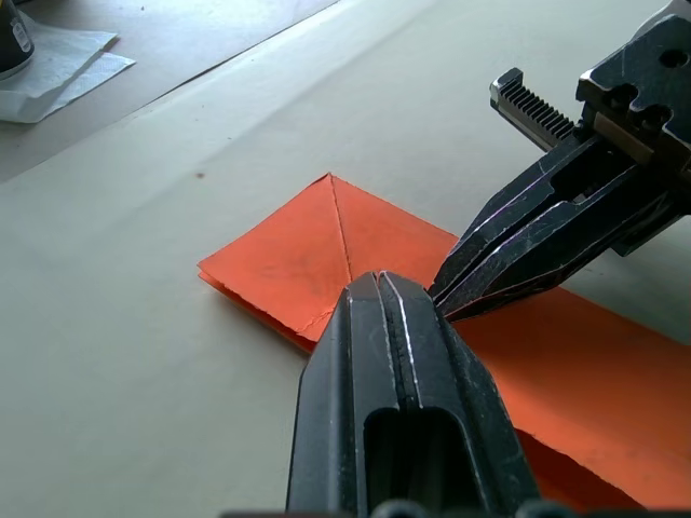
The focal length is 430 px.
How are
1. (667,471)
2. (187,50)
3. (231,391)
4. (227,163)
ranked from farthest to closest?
(187,50) → (227,163) → (231,391) → (667,471)

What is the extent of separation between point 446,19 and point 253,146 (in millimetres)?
190

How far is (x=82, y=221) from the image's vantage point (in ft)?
0.537

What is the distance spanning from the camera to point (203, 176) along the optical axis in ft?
0.601

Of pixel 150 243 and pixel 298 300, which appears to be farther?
pixel 150 243

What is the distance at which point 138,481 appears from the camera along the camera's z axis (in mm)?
105

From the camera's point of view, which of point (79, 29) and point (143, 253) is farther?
point (79, 29)

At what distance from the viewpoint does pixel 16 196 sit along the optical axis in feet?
0.565

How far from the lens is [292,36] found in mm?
280

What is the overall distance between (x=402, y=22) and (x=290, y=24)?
0.077 metres

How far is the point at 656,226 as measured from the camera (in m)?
0.121

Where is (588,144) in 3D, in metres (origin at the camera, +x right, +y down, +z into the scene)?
(0.070, -0.032, 0.122)

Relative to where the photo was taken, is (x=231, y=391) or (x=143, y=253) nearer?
(x=231, y=391)

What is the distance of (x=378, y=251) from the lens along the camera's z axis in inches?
5.67

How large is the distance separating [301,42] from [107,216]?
0.175m

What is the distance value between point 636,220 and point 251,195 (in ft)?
0.436

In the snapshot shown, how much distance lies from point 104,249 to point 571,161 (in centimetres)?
15.9

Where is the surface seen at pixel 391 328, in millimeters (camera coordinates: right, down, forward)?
(8, 12, 71)

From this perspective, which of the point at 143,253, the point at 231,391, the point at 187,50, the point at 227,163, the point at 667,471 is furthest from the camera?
the point at 187,50

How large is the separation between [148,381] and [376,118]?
16.1 cm

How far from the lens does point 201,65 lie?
250mm

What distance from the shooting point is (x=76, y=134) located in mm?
202

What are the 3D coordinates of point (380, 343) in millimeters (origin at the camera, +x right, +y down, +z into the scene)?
(6, 14, 66)
